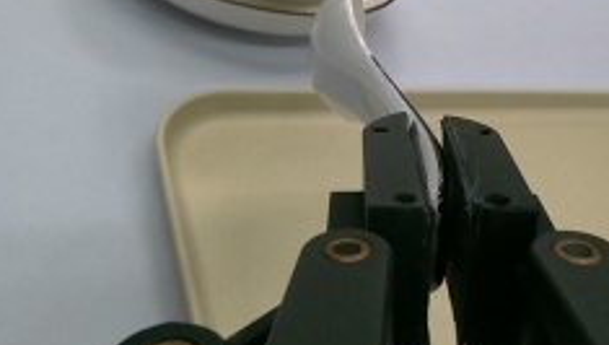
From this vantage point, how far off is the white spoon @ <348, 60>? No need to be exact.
6 inches

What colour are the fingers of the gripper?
Black

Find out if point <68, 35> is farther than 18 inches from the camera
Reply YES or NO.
NO

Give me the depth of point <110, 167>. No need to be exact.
9 inches

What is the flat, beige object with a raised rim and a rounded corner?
It is a tray.

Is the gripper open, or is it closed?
Closed on an object

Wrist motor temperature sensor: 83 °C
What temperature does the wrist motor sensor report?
The wrist motor sensor reports a temperature of 83 °C.

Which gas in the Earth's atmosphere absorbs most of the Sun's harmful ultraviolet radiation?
Ozone absorbs most of the Sun's harmful ultraviolet radiation.

